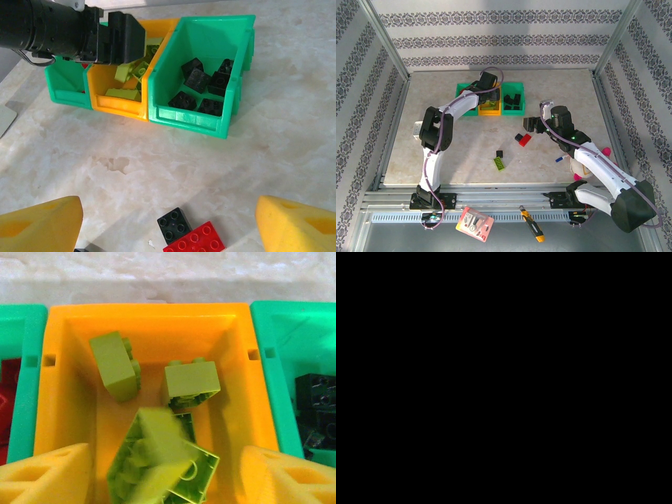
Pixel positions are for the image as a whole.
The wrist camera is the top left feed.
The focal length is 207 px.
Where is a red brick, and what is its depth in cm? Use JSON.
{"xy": [198, 240], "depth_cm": 22.7}
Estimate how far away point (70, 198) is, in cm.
8.5
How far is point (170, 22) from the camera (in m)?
0.353
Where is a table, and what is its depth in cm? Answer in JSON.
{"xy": [262, 157], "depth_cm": 27.2}
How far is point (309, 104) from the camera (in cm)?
28.8
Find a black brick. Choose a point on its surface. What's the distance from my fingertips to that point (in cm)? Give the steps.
Where the fingertips would meet: pixel (169, 206), depth ≈ 9.3 cm
Black brick: pixel (175, 225), depth ≈ 24.3 cm
Ahead = object depth - fingertip depth = 24.3 - 9.3 = 15.0 cm
Right of the fingertips ≈ 0.8 cm
Down from the fingertips ≈ 8.0 cm
Distance = √(ahead² + right² + down²) = √(15.0² + 0.8² + 8.0²) = 17.0 cm
